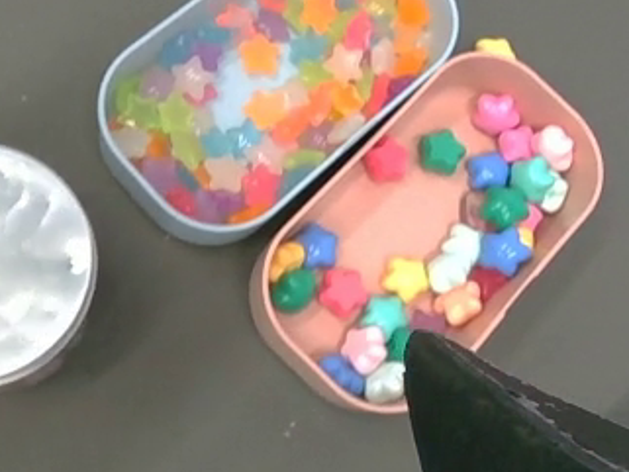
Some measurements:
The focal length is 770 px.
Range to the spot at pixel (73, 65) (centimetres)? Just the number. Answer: 37.9
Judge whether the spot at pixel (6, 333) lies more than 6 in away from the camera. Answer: yes
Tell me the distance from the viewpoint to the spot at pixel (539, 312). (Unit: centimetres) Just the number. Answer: 42.4
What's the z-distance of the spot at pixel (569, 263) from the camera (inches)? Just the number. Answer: 17.1
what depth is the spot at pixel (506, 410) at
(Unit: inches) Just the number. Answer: 4.3
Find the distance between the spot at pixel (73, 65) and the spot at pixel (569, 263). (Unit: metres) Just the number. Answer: 0.282
